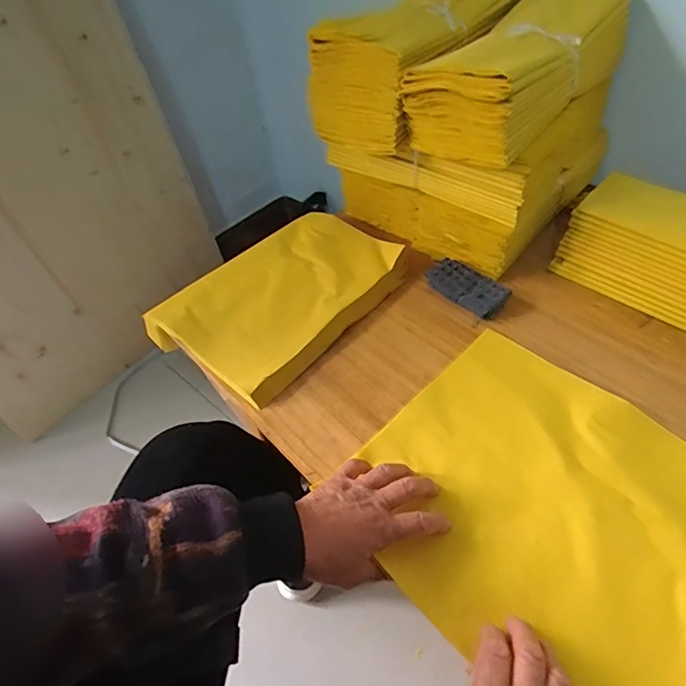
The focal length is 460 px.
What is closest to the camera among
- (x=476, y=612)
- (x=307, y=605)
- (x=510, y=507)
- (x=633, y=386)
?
(x=476, y=612)

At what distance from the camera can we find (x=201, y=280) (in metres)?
0.66

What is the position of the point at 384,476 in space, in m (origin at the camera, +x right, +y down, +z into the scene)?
(0.039, 0.121, 0.429)

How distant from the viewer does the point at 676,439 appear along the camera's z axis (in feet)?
1.47

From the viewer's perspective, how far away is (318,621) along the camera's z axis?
0.80 meters

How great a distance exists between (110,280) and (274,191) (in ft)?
1.82

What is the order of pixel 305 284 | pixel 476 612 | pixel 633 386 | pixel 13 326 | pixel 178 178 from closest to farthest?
pixel 476 612, pixel 633 386, pixel 305 284, pixel 13 326, pixel 178 178

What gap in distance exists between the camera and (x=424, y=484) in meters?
0.42

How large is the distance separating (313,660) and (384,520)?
20.57 inches

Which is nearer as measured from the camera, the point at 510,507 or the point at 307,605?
the point at 510,507

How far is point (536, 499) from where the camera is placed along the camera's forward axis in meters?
0.44

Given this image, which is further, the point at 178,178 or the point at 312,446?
the point at 178,178

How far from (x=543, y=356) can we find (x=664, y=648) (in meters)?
0.28

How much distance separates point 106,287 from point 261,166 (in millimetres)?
564

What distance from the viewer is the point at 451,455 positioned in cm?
47.5

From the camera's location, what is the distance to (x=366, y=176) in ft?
2.06

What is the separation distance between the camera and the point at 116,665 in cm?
32.5

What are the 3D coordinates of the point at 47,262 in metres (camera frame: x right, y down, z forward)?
(-0.588, -0.162, 0.955)

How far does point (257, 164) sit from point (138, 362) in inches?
25.52

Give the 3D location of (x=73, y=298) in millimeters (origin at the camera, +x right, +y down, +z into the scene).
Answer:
(-577, -98, 1027)

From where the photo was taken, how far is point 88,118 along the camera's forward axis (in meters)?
0.87

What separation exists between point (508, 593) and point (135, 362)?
3.335ft

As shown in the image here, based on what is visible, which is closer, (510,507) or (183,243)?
(510,507)
